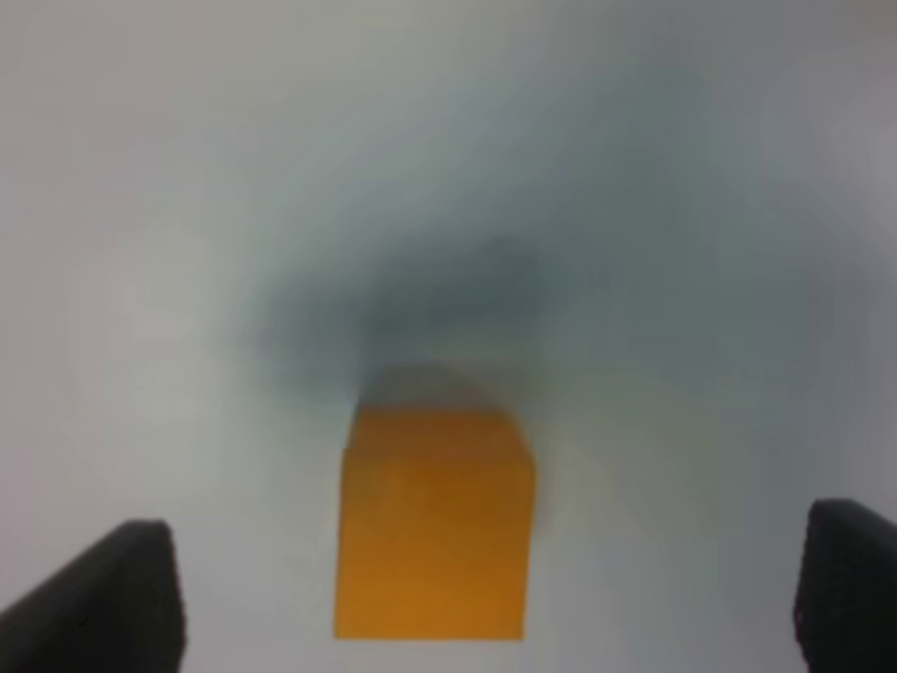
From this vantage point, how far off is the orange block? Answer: It's roughly 17.0 centimetres from the lens.
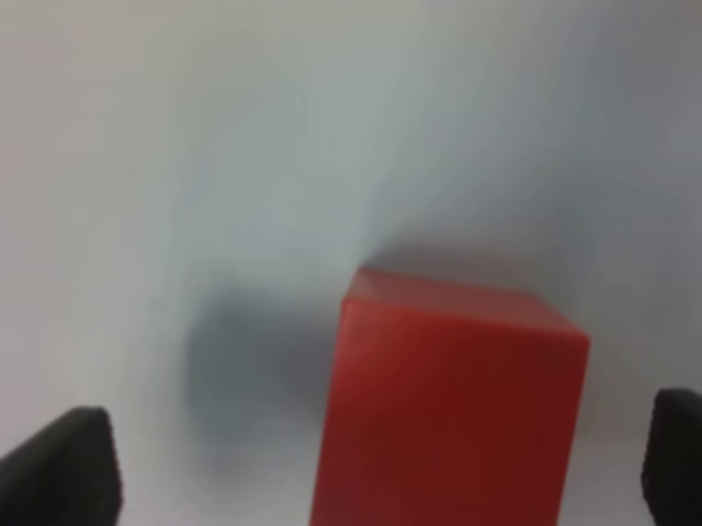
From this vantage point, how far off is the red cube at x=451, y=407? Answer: It's roughly 10.8 centimetres from the lens.
